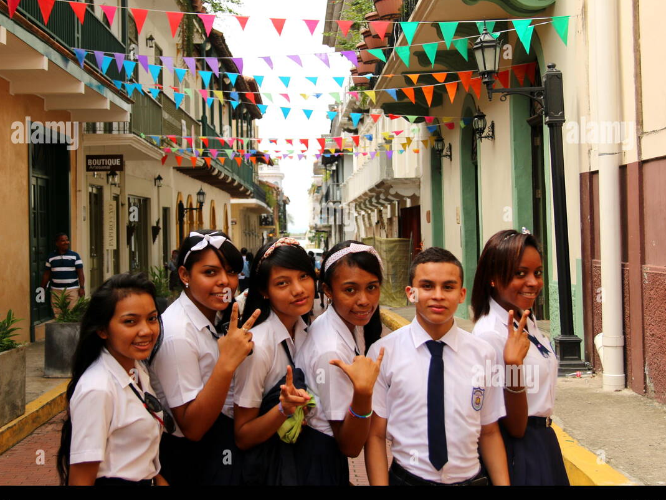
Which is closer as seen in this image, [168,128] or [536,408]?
[536,408]

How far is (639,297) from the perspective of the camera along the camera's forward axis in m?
6.94

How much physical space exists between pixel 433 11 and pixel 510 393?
783 centimetres

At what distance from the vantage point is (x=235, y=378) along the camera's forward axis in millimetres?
2763

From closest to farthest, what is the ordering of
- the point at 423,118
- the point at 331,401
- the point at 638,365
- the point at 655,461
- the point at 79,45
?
1. the point at 331,401
2. the point at 655,461
3. the point at 638,365
4. the point at 79,45
5. the point at 423,118

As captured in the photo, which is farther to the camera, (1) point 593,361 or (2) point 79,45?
(2) point 79,45

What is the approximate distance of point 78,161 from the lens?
1460 centimetres

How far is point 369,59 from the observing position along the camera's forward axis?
15.6 meters

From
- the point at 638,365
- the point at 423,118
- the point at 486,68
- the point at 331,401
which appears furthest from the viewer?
the point at 423,118

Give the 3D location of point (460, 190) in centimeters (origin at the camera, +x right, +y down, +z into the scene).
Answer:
(240, -112, 1452)

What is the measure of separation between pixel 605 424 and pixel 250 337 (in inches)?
164

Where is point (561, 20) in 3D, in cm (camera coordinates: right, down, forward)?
(251, -252, 849)

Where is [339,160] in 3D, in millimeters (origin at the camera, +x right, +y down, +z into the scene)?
(408, -5881, 50745)

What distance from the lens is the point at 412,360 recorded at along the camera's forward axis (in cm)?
274

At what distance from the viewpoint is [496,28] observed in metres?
10.3

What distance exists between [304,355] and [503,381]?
72cm

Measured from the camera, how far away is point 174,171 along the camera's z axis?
24.7 m

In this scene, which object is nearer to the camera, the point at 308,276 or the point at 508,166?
the point at 308,276

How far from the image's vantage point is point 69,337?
8.64m

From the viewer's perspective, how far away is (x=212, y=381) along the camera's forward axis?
264 cm

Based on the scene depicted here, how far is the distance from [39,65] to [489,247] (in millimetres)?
8491

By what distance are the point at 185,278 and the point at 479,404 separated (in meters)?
1.20

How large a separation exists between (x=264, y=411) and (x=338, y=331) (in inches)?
15.2
